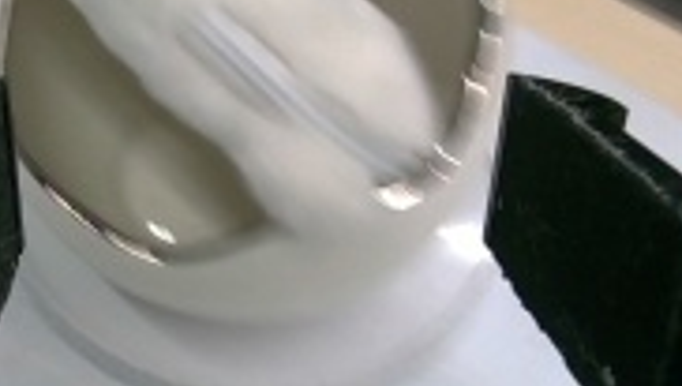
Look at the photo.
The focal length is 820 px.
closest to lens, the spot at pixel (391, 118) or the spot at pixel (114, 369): the spot at pixel (391, 118)
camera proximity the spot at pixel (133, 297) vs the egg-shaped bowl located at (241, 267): the egg-shaped bowl located at (241, 267)
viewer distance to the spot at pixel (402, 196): 18 cm
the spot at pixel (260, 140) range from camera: 17 cm
